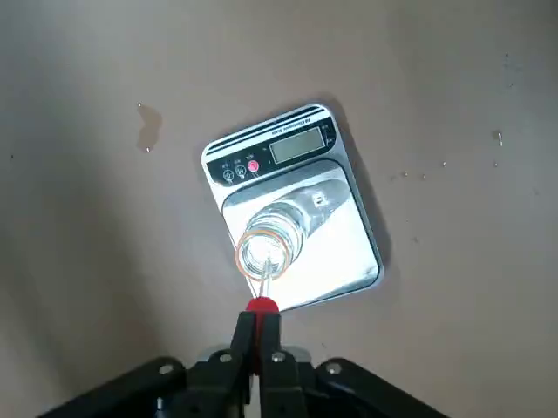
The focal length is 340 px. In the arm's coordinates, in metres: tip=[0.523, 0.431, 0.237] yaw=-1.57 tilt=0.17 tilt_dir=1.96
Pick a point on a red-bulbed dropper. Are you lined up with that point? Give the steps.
Red-bulbed dropper: at (261, 305)
Spot straight below the gripper: (292, 254)
Offset right in the image ≈ -0.001 m
Offset up in the image ≈ 0.009 m (as if seen from straight overhead; perspective puts the point's pixel below the landing spot)
Image right, in the arm's axes = (cos(yaw), sin(yaw)) = (cos(-1.57), sin(-1.57)) = (0.001, -1.000)
Image up, in the arm's axes = (-sin(yaw), cos(yaw)) = (1.000, 0.001)
Move = offset right · image right + offset up · image up = -0.001 · (0.001, -1.000) + 0.009 · (1.000, 0.001) = (0.009, 0.001) m
Goal = tip + move = (0.523, 0.431) + (0.009, 0.001) = (0.532, 0.432) m
Distance to move = √(0.009² + 0.001²) = 0.009 m
Lined up (within 0.02 m)? 0.009 < 0.02, so yes
